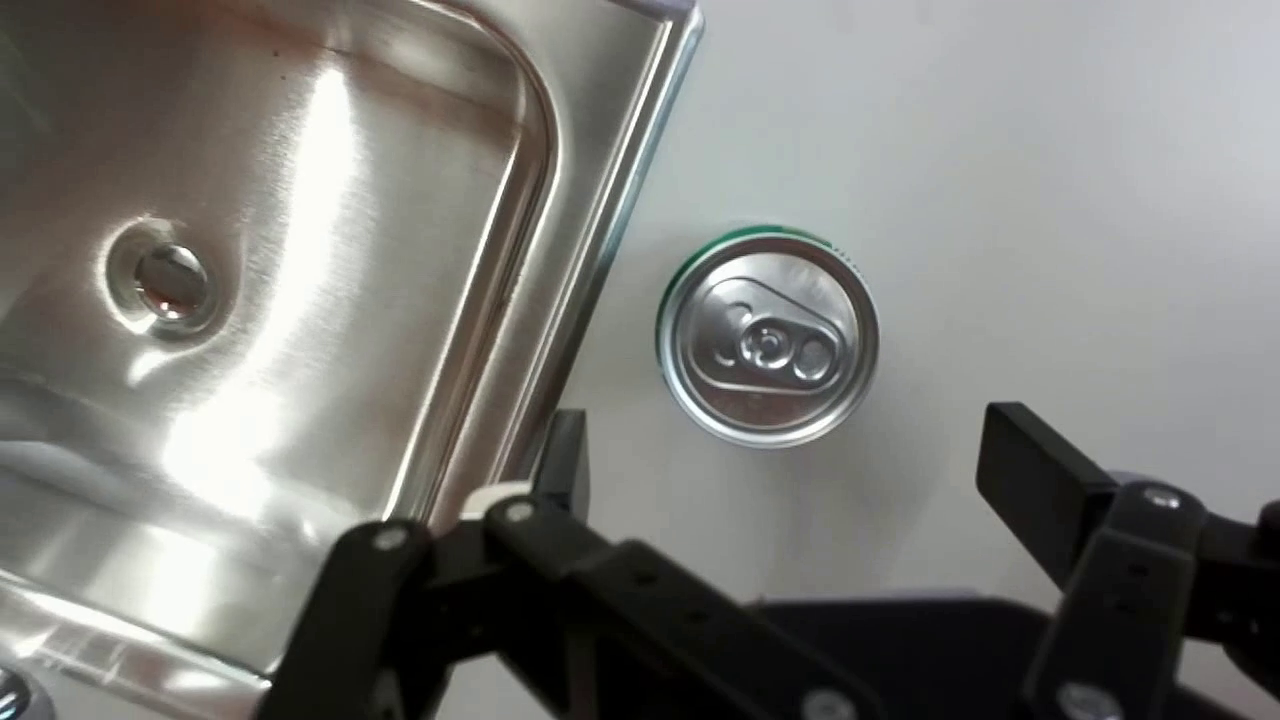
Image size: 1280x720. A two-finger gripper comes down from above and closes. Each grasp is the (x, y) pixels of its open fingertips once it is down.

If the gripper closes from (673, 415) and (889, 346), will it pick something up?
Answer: Yes

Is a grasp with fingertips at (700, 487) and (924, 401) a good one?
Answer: No

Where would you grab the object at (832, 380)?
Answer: [[650, 383], [877, 270]]

